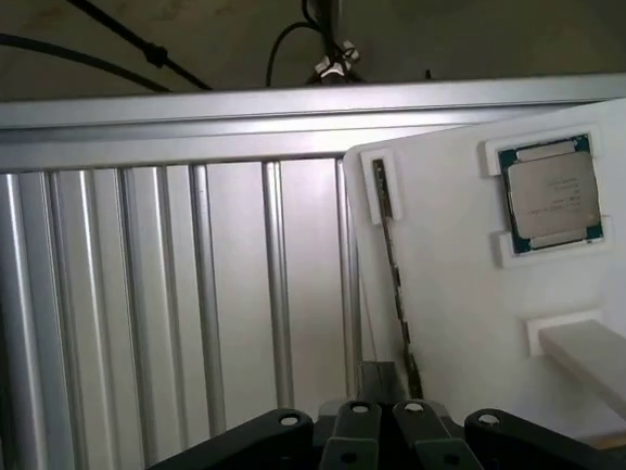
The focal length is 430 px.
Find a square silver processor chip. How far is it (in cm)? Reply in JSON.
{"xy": [553, 190], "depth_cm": 20.8}
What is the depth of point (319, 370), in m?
0.236
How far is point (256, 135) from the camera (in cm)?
22.6
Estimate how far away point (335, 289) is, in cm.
23.3
